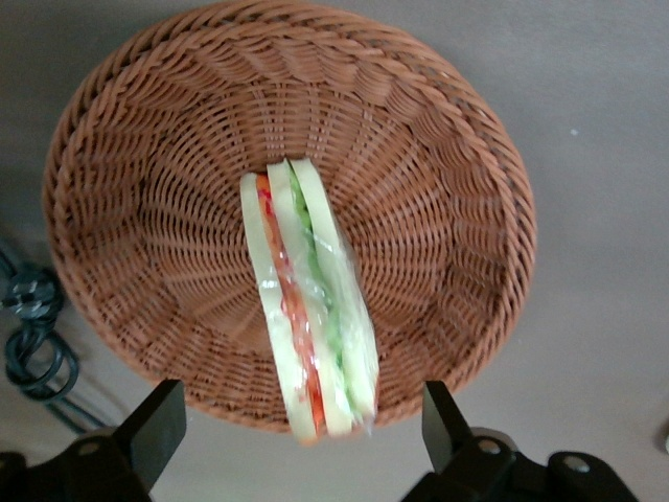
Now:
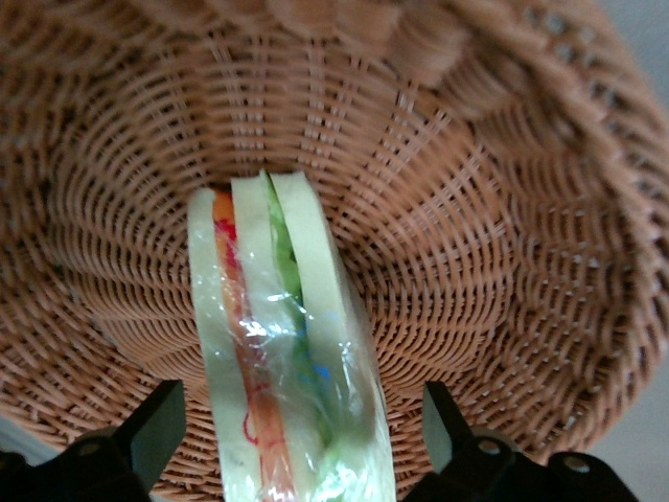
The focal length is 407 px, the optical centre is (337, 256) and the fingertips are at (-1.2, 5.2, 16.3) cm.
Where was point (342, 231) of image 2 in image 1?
[335, 198]
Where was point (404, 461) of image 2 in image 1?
[391, 378]
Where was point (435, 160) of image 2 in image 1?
[389, 149]
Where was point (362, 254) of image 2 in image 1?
[348, 213]
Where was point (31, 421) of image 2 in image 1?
[125, 350]
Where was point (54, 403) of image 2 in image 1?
[139, 339]
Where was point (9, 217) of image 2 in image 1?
[120, 204]
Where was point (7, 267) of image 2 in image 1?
[116, 238]
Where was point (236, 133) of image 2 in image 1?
[267, 139]
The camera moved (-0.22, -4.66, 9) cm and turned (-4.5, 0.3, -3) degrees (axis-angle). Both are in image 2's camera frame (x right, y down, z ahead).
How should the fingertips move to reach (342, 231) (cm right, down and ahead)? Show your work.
Same point in image 1: (335, 198)
Lens distortion: small
With the camera's turn undone = (335, 198) rotated by (4.5, -0.3, 3) degrees = (337, 165)
Disparity in y = 165 - 231 = -66 px
Pixels from centre = 165 - 256 = -91 px
Depth = (focal length · move down - pixels from centre · move ahead) / disparity = (407 · (-4.66) - (-91) · 9) / (-66) = (-1896.62 - (-819)) / (-66) = -1077.62 / (-66) = 16.3 cm
Right of the camera = (x - centre x) · depth / focal length = (342 - 337) · 16.3 / 407 = 0.2 cm
Down from the camera = (y - centre y) · depth / focal length = (231 - 256) · 16.3 / 407 = -1.0 cm
Offset = (right, down, depth) - fingertips = (0.2, -1.0, 16.3) - (-1.2, 5.2, 16.3) = (1.4, -6.2, 0.0) cm
Between the fingers? no
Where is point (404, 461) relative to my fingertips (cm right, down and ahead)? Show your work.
Same point in image 1: (391, 378)
Lens distortion: small
With the camera's turn undone = (391, 378) rotated by (4.5, -0.3, 3) degrees = (382, 346)
Disparity in y = 346 - 461 = -115 px
Pixels from centre = 346 - 256 = 90 px
Depth = (focal length · move down - pixels from centre · move ahead) / disparity = (407 · (-4.66) - 90 · 9) / (-115) = (-1896.62 - 810) / (-115) = -2706.62 / (-115) = 23.5 cm
Right of the camera = (x - centre x) · depth / focal length = (404 - 337) · 23.5 / 407 = 3.9 cm
Down from the camera = (y - centre y) · depth / focal length = (461 - 256) · 23.5 / 407 = 11.8 cm
Offset = (right, down, depth) - fingertips = (3.9, 11.8, 23.5) - (-1.2, 5.2, 16.3) = (5.1, 6.6, 7.2) cm
Between the fingers? no
